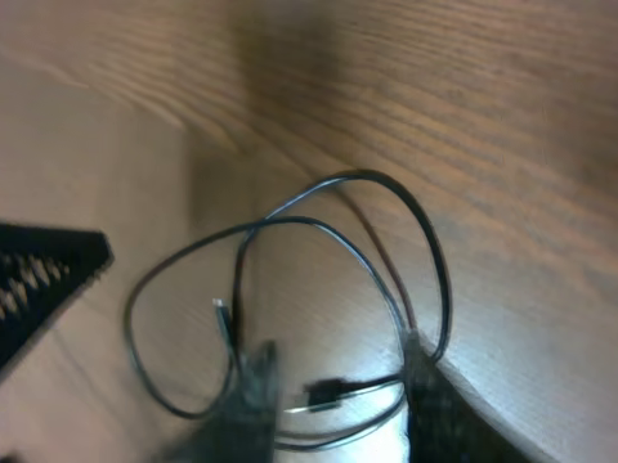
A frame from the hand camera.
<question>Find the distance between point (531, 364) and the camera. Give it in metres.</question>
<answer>~0.205 m</answer>
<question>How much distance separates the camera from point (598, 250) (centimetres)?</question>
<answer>~19.3 cm</answer>
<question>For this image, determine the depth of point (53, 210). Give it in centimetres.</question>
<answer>~44.4 cm</answer>
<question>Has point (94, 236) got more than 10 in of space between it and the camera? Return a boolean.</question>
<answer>false</answer>
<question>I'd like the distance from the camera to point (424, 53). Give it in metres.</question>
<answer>~0.246 m</answer>
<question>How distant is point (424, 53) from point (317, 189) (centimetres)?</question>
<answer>~10.7 cm</answer>
